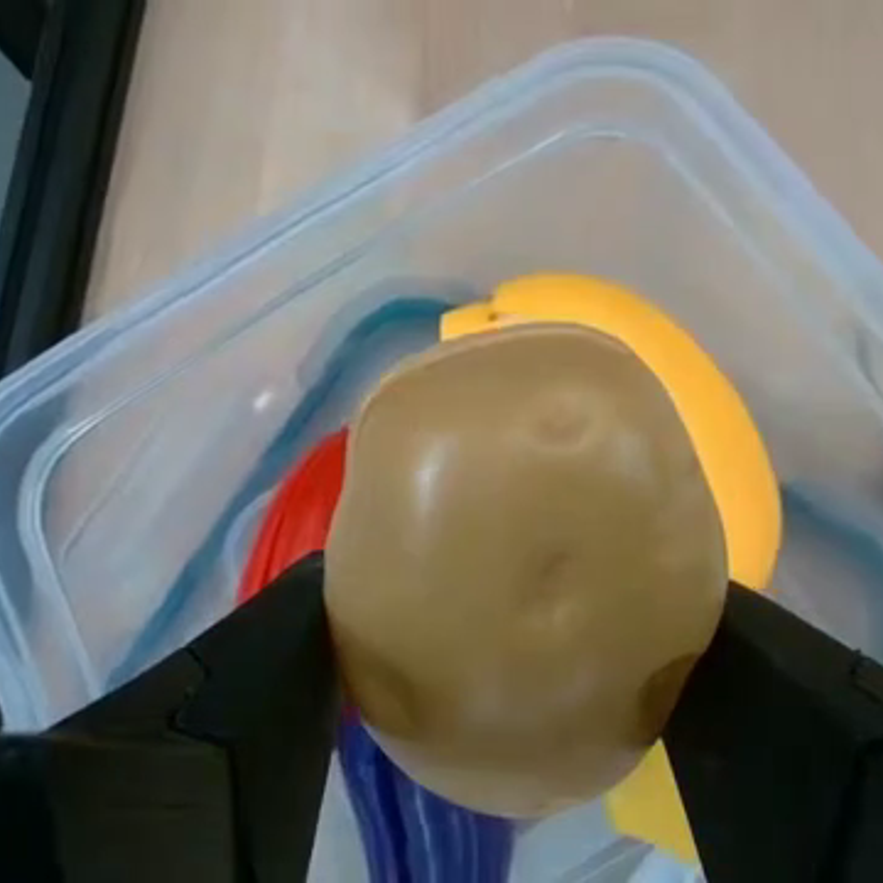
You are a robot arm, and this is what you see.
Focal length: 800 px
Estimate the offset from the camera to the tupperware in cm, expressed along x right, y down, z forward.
(5.0, -8.2, 23.2)
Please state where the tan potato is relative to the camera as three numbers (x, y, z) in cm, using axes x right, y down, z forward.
(0.9, 0.9, 7.5)
